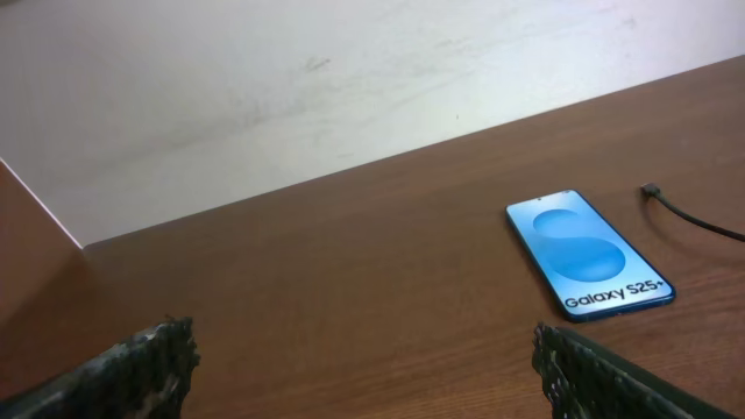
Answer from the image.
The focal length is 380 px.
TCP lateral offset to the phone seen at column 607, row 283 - 7.0 inches right
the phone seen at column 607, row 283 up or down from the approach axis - down
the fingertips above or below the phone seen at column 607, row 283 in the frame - below
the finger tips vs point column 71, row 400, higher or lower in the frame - higher
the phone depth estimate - 11.2 inches
